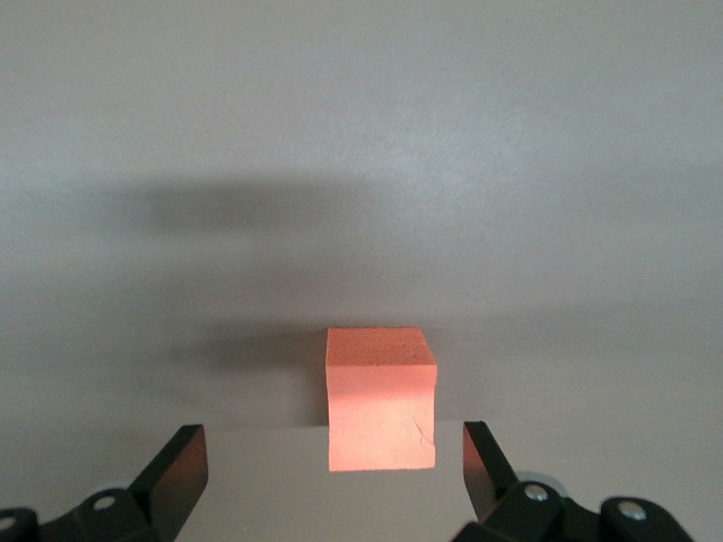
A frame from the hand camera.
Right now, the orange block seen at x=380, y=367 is 7.1 centimeters from the gripper tips.
